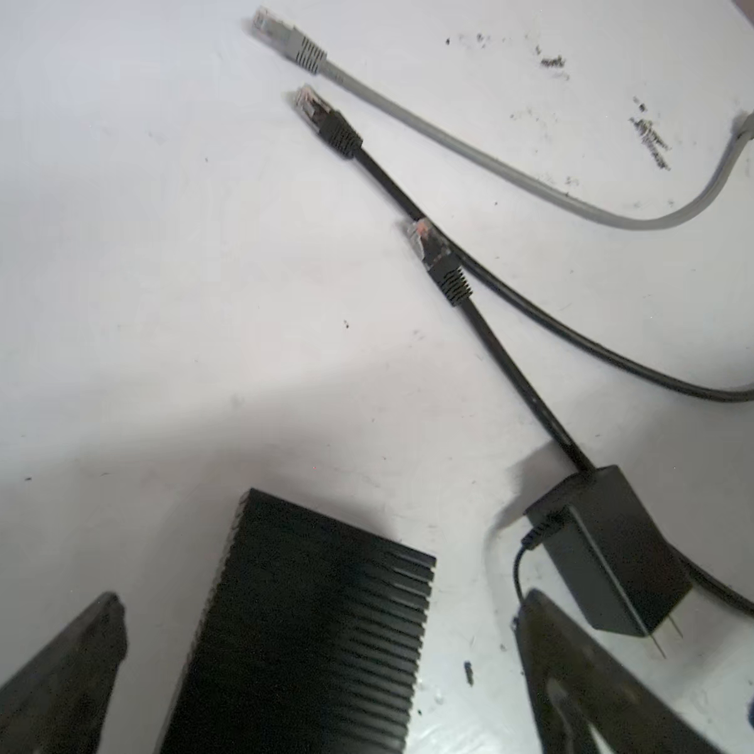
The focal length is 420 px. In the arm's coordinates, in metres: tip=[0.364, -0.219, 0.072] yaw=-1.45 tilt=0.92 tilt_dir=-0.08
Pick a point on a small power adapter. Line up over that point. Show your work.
Small power adapter: at (607, 548)
Spot straight below the gripper: (285, 603)
Offset right in the picture ≈ 0.123 m
Offset up in the picture ≈ 0.015 m
Picture right, in the arm's axes = (cos(yaw), sin(yaw)) = (cos(-1.45), sin(-1.45)) = (0.121, -0.993)
Picture up, in the arm's axes = (-sin(yaw), cos(yaw)) = (0.993, 0.121)
Move = offset right * picture right + offset up * picture up = 0.123 * (0.121, -0.993) + 0.015 * (0.993, 0.121) = (0.030, -0.120) m
New position = tip + move = (0.364, -0.219) + (0.030, -0.120) = (0.394, -0.339) m
Distance to move = sqrt(0.030^2 + (-0.120)^2) = 0.124 m
Lined up before the move (within 0.02 m)? 0.124 >= 0.02, so no
